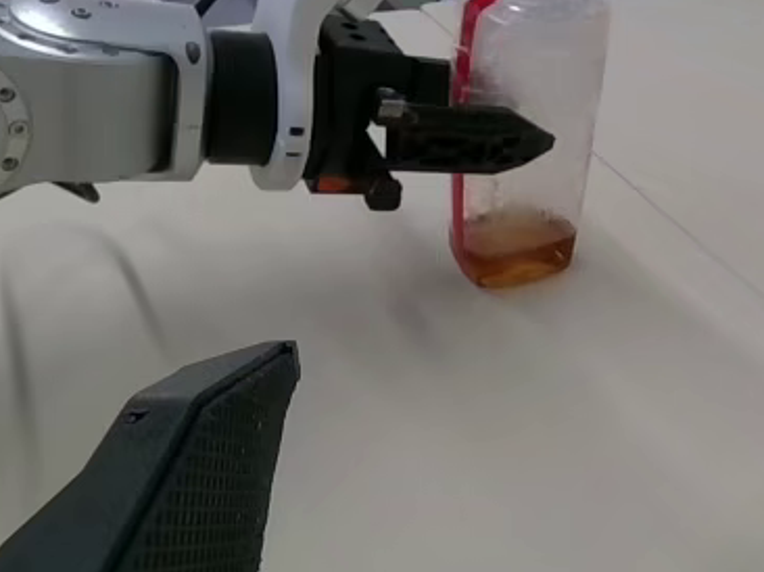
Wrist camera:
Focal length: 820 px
Which has less clearance from the photo's bottom edge, the drink or the bottle at x=537, y=28?
Answer:
the drink
To move the bottle at x=537, y=28 farther from the middle of the picture, which way would it have to go, left or right?
Answer:
right
If this photo were printed mirror-reversed across a two-page spread, which page would the drink be on, left or right?
Answer:
left
After a quarter turn clockwise of the image, which of the bottle at x=537, y=28 or the drink lies closer to the left edge?
Answer:
the drink
Should a rope on the drink be pulled rightwards to centre it in the frame?
Answer:
no
